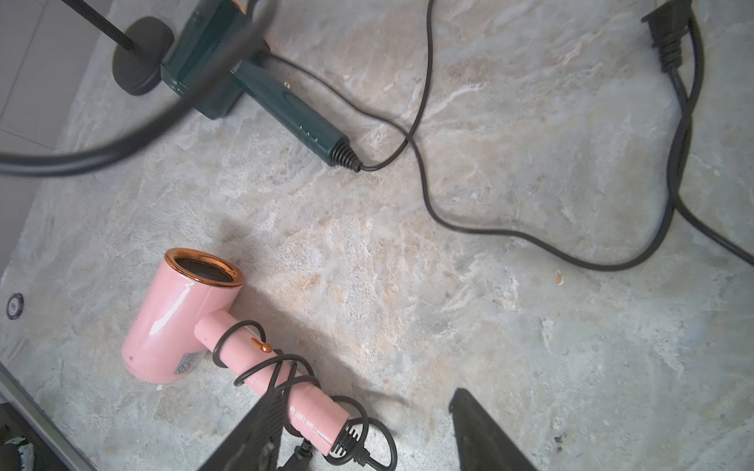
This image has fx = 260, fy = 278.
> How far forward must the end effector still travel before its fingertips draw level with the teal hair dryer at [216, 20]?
30 centimetres.
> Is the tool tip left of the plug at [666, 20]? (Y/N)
Y.
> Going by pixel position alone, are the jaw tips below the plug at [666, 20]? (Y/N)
Y.
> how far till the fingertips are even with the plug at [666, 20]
19 centimetres.
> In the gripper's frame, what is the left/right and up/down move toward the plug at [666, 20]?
Right: 23 centimetres / up: 14 centimetres.
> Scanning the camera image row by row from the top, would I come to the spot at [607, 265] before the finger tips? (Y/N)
Y.
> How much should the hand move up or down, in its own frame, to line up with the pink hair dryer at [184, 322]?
Down: 8 centimetres.
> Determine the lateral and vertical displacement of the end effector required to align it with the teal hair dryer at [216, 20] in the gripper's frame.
Left: 16 centimetres / up: 17 centimetres.
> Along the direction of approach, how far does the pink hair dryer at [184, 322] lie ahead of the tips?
13 centimetres.
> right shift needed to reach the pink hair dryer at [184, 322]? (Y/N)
N.
